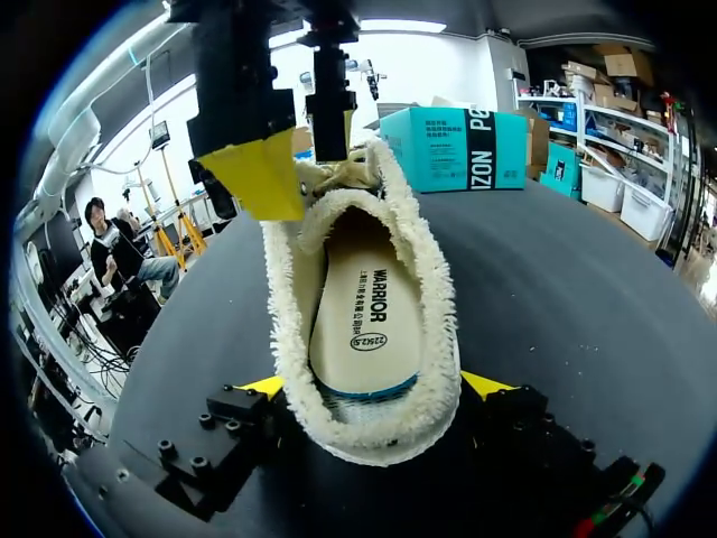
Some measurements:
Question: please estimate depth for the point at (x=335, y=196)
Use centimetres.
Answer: Roughly 10.3 cm from the viewpoint.

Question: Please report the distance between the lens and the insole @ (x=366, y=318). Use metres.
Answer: Its depth is about 0.117 m.

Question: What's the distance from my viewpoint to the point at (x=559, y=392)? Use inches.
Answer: The point at (x=559, y=392) sits about 3.4 in away.

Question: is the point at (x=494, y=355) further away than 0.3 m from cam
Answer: No

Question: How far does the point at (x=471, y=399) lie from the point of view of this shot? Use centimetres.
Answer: Approximately 8.0 cm.

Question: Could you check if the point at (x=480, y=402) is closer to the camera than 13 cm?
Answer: Yes

